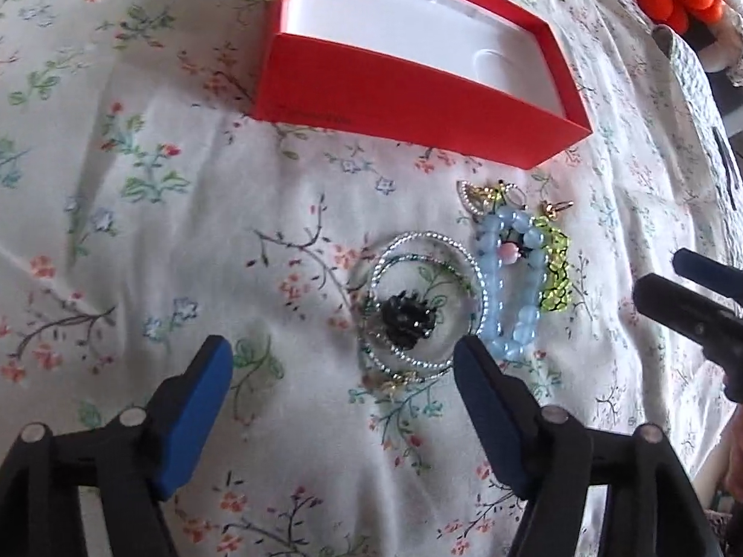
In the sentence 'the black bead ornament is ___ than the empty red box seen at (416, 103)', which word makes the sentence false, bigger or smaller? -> Bigger
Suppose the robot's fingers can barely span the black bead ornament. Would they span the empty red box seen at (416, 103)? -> No
